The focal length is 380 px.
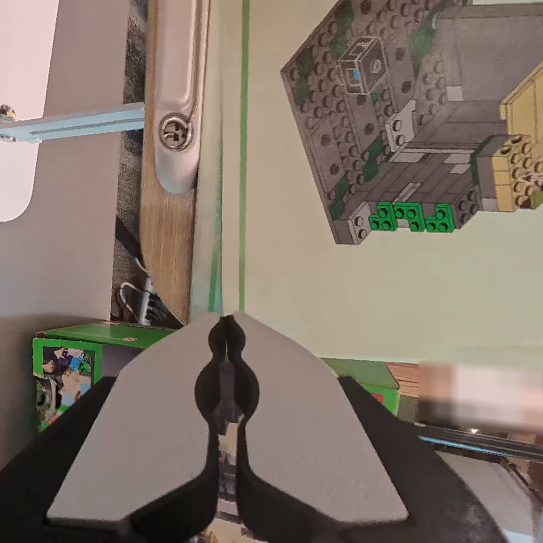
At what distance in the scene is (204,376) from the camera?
9.2 centimetres

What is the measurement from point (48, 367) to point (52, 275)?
0.076m

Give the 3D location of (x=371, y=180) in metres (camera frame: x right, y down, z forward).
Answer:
(0.035, -0.031, 0.154)

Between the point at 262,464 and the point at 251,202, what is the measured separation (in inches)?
3.88

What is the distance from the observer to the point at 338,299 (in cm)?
15.7

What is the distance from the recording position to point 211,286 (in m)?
0.145

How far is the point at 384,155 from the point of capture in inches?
6.05

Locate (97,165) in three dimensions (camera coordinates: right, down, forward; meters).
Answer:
(-0.156, -0.089, 0.340)

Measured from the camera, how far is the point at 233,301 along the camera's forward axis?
14.7 centimetres

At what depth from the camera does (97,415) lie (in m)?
0.076

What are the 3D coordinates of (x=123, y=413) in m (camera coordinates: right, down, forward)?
(-0.033, 0.032, 0.077)

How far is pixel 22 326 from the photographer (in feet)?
0.857

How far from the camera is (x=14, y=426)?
0.251 meters

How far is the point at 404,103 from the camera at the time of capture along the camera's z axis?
6.02 inches
